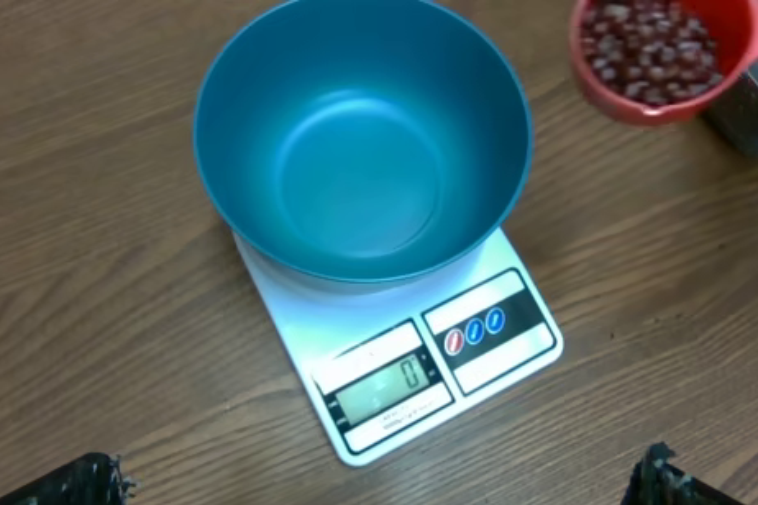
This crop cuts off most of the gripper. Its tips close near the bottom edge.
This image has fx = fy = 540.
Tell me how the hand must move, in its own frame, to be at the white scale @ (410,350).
Move 1.8 cm to the right, 9.6 cm down and 20.0 cm forward.

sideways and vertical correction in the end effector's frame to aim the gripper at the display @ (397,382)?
In the end effector's frame, pointing the fingers straight at the display @ (397,382) calls for a shift of 1.0 cm to the right and 11.1 cm down.

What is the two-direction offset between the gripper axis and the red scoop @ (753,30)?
The alignment correction needed for the red scoop @ (753,30) in the end effector's frame is 13.8 cm to the right and 7.5 cm up.

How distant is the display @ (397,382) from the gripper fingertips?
The gap is 21.8 cm.

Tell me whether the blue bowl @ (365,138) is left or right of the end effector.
I'd say left.

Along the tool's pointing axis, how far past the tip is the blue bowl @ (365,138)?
About 27.2 cm along the axis.

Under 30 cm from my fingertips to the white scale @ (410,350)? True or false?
True

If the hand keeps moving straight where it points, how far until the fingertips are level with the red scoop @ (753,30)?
14.9 cm.

